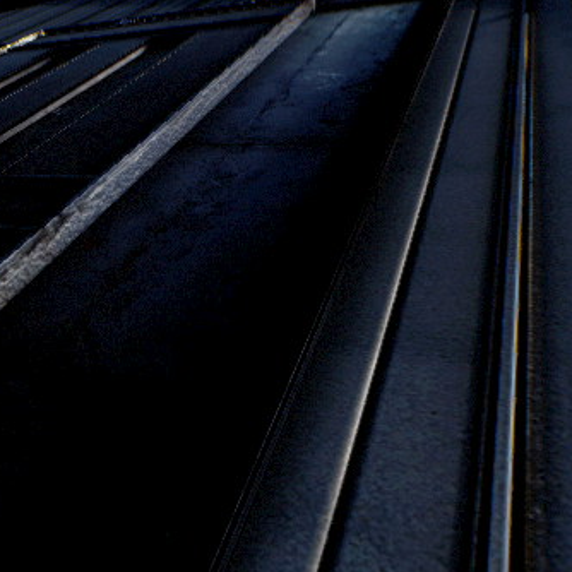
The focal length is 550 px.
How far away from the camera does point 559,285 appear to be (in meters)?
2.65

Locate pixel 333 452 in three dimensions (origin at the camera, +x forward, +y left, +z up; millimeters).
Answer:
(1947, -156, -595)

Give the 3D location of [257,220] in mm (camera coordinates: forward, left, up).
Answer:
(3360, 193, 385)

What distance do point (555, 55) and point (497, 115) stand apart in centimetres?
136

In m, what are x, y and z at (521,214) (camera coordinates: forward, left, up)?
(3.16, -1.19, 0.35)

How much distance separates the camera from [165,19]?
8.46 metres

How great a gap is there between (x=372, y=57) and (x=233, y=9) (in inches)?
129

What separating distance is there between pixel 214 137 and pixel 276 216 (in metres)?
1.54

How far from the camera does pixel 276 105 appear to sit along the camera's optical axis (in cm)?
504

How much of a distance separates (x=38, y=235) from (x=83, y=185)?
0.75 metres

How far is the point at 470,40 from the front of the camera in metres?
5.93

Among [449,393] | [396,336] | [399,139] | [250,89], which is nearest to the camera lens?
[449,393]

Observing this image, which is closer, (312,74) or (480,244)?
(480,244)

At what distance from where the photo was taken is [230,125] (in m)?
4.76

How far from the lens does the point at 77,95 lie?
6.27 metres

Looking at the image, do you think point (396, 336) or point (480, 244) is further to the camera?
point (480, 244)

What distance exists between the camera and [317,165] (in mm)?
3908

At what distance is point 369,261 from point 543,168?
134 cm

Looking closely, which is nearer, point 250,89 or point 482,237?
point 482,237

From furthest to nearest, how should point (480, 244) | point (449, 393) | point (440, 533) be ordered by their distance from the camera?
point (480, 244)
point (449, 393)
point (440, 533)

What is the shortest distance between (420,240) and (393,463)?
1448 millimetres

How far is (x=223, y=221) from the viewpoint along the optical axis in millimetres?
3387

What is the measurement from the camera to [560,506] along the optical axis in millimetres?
1753
